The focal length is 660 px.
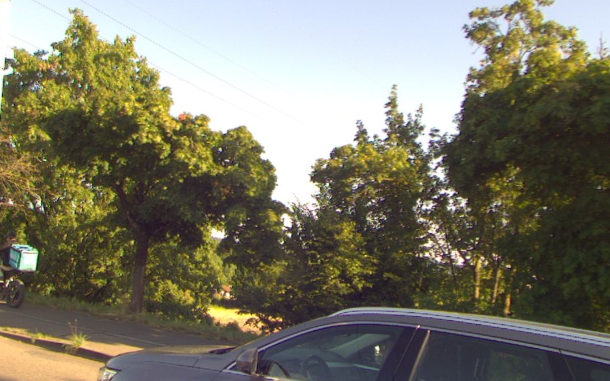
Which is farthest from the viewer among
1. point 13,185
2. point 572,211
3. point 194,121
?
point 13,185

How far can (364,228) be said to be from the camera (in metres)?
19.5

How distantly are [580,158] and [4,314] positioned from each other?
10.4m

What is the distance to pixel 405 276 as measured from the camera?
16918 millimetres

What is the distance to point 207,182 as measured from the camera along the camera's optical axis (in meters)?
14.2

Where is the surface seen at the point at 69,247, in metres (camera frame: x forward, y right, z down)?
(19.83, -7.27, 1.66)

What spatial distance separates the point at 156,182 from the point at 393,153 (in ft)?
18.0

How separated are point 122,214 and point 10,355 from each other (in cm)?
676

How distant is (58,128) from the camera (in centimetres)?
1388

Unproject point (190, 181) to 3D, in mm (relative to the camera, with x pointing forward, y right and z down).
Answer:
(13939, -2439, -179)

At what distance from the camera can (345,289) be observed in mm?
16515

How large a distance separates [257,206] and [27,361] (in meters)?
5.99

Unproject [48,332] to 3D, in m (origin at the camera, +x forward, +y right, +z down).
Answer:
(10.86, -4.42, 2.33)

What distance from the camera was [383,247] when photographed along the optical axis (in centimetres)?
1924

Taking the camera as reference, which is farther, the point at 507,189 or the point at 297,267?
the point at 297,267

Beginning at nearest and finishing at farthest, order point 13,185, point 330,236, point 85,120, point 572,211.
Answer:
1. point 572,211
2. point 85,120
3. point 330,236
4. point 13,185

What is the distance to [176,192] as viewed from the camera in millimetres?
13674

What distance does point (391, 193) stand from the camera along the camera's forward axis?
1396 centimetres

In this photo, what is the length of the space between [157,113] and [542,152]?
6867 millimetres

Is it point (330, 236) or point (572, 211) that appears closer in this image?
point (572, 211)

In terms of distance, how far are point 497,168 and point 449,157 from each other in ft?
2.53

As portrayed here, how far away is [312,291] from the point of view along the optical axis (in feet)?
55.3
